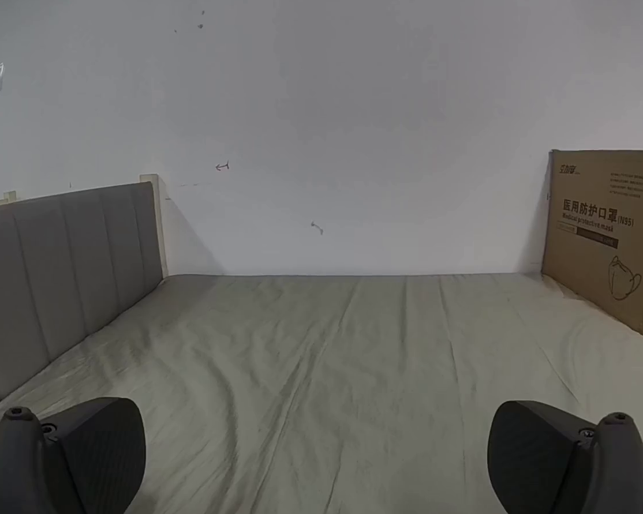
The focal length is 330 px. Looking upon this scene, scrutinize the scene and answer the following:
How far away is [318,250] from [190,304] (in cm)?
48.4

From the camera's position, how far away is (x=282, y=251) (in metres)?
1.17

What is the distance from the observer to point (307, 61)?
38.91 inches

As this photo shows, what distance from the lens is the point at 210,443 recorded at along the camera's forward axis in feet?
1.31

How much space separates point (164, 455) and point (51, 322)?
1.456 feet

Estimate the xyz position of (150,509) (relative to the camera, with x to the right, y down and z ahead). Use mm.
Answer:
(-197, 298, 275)

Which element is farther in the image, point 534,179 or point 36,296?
point 534,179

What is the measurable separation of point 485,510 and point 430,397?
231 mm

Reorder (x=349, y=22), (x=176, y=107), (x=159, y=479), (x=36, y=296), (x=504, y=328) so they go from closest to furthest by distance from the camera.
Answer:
(x=159, y=479) → (x=36, y=296) → (x=504, y=328) → (x=349, y=22) → (x=176, y=107)

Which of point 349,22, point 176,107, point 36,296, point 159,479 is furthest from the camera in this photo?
point 176,107

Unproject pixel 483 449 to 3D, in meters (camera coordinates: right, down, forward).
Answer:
(0.227, 0.271, 0.374)

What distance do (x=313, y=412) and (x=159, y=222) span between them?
943 mm

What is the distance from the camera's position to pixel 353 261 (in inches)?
46.07

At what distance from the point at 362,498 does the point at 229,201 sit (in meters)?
1.01

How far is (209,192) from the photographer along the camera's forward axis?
1116 mm

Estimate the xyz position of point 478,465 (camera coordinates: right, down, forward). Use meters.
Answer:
(0.209, 0.278, 0.349)

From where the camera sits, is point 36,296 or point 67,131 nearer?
point 36,296

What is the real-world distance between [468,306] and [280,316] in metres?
0.52

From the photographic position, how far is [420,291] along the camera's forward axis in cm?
97.9

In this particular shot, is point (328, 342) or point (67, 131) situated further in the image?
point (67, 131)

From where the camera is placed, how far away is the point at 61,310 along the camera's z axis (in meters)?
0.59

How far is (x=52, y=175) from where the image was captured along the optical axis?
1090mm

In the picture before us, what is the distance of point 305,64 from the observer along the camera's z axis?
3.254 ft
